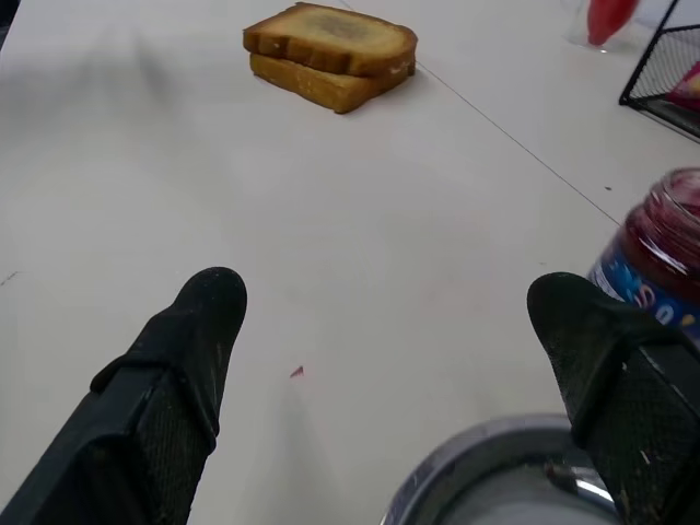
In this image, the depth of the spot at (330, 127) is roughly 13.3 inches.
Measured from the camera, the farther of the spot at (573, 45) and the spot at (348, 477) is the spot at (573, 45).
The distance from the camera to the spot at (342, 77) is 14.2 inches.
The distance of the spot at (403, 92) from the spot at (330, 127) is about 3.9 inches.
